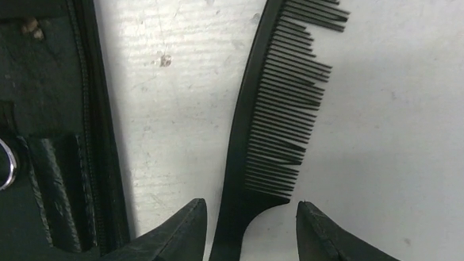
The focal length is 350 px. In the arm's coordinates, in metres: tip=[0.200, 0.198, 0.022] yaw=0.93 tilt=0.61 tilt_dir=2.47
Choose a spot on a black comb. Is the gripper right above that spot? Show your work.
Black comb: at (280, 93)
Where the gripper would land: (250, 193)
Offset right in the picture ≈ 0.013 m
Offset up in the picture ≈ 0.047 m
Picture right, in the arm's axes = (cos(yaw), sin(yaw)) = (cos(0.93), sin(0.93)) = (0.598, 0.802)
Picture up, in the arm's axes = (-sin(yaw), cos(yaw)) = (-0.802, 0.598)
Move = offset right × picture right + offset up × picture up = 0.013 × (0.598, 0.802) + 0.047 × (-0.802, 0.598) = (-0.030, 0.039) m
New position = tip + move = (0.200, 0.198) + (-0.030, 0.039) = (0.170, 0.237) m
Length of the move = √((-0.030)² + 0.039²) = 0.049 m
Lined up (within 0.02 m)? 0.049 ≥ 0.02, so no
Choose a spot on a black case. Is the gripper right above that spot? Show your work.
Black case: at (13, 21)
Where the gripper would land: (250, 193)
Offset right in the picture ≈ -0.094 m
Offset up in the picture ≈ 0.076 m
Picture right, in the arm's axes = (cos(yaw), sin(yaw)) = (cos(0.93), sin(0.93)) = (0.598, 0.802)
Picture up, in the arm's axes = (-sin(yaw), cos(yaw)) = (-0.802, 0.598)
Move = offset right × picture right + offset up × picture up = -0.094 × (0.598, 0.802) + 0.076 × (-0.802, 0.598) = (-0.117, -0.030) m
New position = tip + move = (0.200, 0.198) + (-0.117, -0.030) = (0.083, 0.168) m
Length of the move = √((-0.117)² + (-0.030)²) = 0.121 m
Lined up (within 0.02 m)? 0.121 ≥ 0.02, so no
